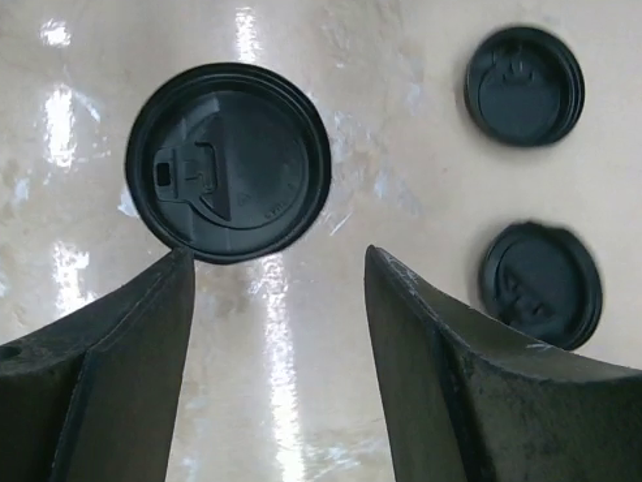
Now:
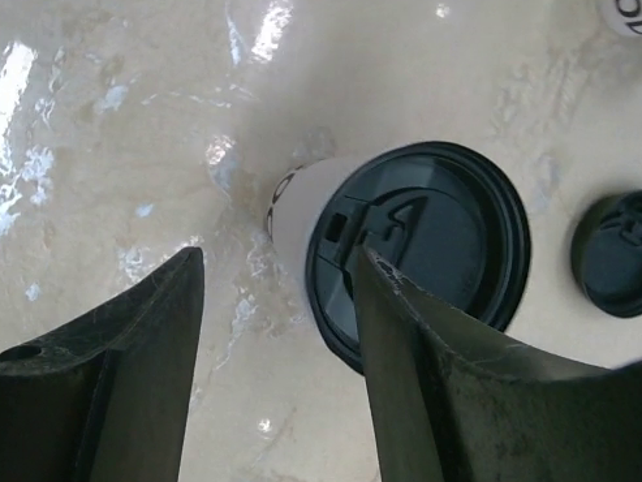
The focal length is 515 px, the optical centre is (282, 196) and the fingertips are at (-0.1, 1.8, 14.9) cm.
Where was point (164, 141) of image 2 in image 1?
[73, 202]
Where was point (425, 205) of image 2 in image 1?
[222, 121]
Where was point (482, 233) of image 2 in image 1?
[290, 127]
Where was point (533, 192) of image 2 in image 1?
[402, 87]
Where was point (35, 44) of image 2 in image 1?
out of view
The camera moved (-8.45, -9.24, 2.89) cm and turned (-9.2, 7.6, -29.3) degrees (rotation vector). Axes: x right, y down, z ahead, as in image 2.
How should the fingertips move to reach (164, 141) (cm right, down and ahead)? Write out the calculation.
Same point in image 1: (73, 202)
Lens distortion: small
Corrected for the turn = (73, 202) rotated by (9.2, -7.6, 29.3) degrees = (32, -12)
Disparity in y = -12 − 141 = -153 px
Pixels from centre = -12 − 196 = -208 px
Depth = (focal length × move down − pixels from centre × move ahead) / disparity = (515 × (-9.24) − (-208) × 2.89) / (-153) = (-4758.6 − (-601.12)) / (-153) = -4157.48 / (-153) = 27.2 cm
Right of the camera = (x − centre x) × depth / focal length = (164 − 282) × 27.2 / 515 = -6.2 cm
Down from the camera = (y − centre y) × depth / focal length = (141 − 196) × 27.2 / 515 = -2.9 cm
Offset = (right, down, depth) − fingertips = (-6.2, -2.9, 27.2) − (-0.1, 1.8, 14.9) = (-6.1, -4.7, 12.3) cm
Is that point where the fingertips would close? no
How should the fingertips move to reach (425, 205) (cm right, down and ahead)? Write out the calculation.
Same point in image 1: (222, 121)
Lens distortion: small
Corrected for the turn = (222, 121) rotated by (9.2, -7.6, 29.3) degrees = (219, -4)
Disparity in y = -4 − 205 = -209 px
Pixels from centre = -4 − 196 = -200 px
Depth = (focal length × move down − pixels from centre × move ahead) / disparity = (515 × (-9.24) − (-200) × 2.89) / (-209) = (-4758.6 − (-578)) / (-209) = -4180.6 / (-209) = 20.0 cm
Right of the camera = (x − centre x) × depth / focal length = (425 − 282) × 20.0 / 515 = 5.6 cm
Down from the camera = (y − centre y) × depth / focal length = (205 − 196) × 20.0 / 515 = 0.3 cm
Offset = (right, down, depth) − fingertips = (5.6, 0.3, 20.0) − (-0.1, 1.8, 14.9) = (5.7, -1.5, 5.1) cm
Is that point where the fingertips would close? no
